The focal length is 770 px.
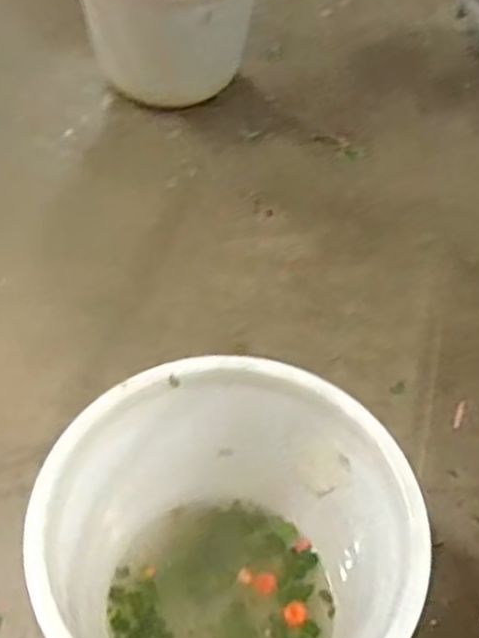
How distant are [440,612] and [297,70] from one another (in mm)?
1683

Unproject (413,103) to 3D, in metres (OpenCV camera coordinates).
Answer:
(0.543, -0.671, 2.400)

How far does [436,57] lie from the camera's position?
2.43 metres

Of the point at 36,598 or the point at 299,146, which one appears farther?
the point at 299,146

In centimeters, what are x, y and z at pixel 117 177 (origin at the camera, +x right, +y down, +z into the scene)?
(-35.7, -41.4, 227.1)

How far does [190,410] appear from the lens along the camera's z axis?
4.995 ft

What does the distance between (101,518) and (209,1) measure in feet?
4.46

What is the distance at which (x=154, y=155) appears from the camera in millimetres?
2338

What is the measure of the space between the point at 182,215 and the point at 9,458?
890mm

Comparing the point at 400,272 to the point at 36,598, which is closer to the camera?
the point at 36,598

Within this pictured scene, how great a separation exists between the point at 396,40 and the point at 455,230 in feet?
2.47

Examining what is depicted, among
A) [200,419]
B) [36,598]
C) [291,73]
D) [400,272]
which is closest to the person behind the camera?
[36,598]

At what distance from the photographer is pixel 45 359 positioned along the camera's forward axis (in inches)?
71.50

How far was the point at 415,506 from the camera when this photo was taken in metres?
1.14

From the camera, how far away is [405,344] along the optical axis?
6.113 ft

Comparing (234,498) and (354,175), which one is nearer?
(234,498)

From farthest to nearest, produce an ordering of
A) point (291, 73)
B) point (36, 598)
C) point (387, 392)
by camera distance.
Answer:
point (291, 73), point (387, 392), point (36, 598)

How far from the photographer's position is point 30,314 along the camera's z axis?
6.283 ft

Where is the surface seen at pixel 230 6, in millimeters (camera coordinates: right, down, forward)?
(-24, -871, 2169)

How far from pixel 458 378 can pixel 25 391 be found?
104.5 cm

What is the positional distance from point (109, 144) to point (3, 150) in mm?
308

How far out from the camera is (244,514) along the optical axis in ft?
4.96

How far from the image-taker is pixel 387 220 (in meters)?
2.26
